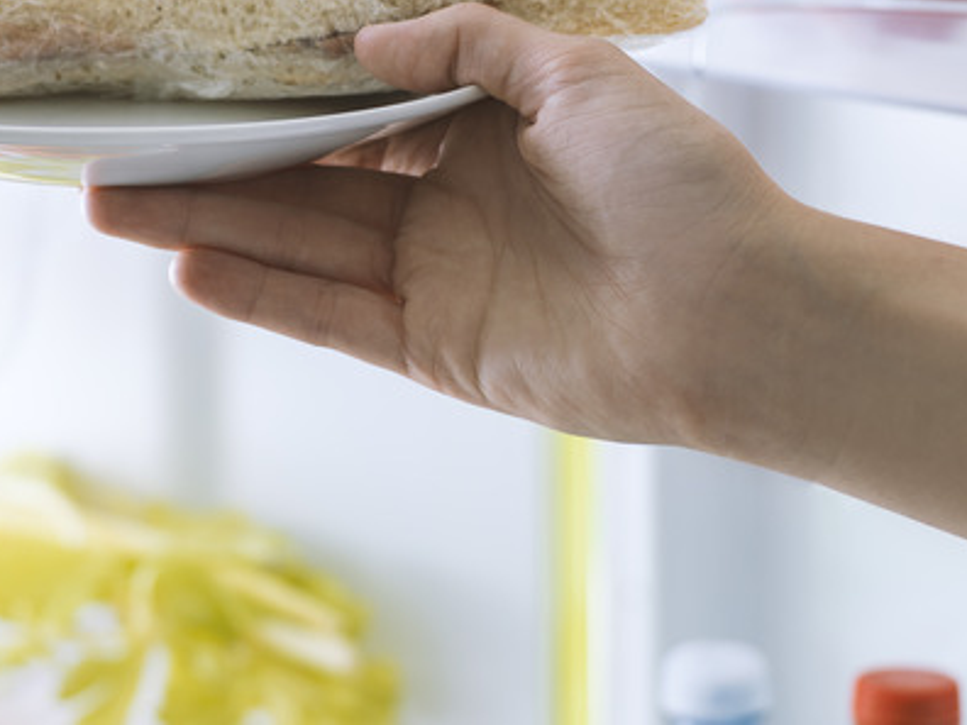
| more distant: the bottle cap at x=714, y=682 or the spot at pixel x=452, y=330 | the bottle cap at x=714, y=682 |
| the white ceramic plate at x=25, y=120 distance from viewpoint | 63.6 cm |
| nearer the camera, the spot at pixel x=963, y=367 or the spot at pixel x=267, y=438 | the spot at pixel x=963, y=367 |
